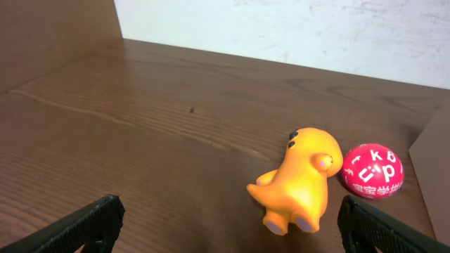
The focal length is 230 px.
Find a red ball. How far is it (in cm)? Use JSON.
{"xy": [373, 172], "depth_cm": 24.5}
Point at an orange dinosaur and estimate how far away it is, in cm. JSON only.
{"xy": [290, 190], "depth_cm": 21.0}
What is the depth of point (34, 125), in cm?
36.2
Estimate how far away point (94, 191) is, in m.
0.272
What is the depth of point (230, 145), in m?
0.343
